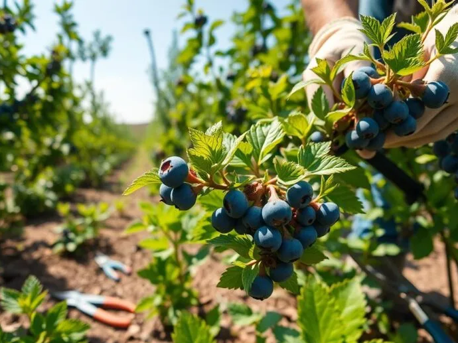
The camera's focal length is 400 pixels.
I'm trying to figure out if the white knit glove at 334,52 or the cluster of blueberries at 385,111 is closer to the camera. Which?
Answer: the cluster of blueberries
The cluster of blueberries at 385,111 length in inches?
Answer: ~4.3 inches
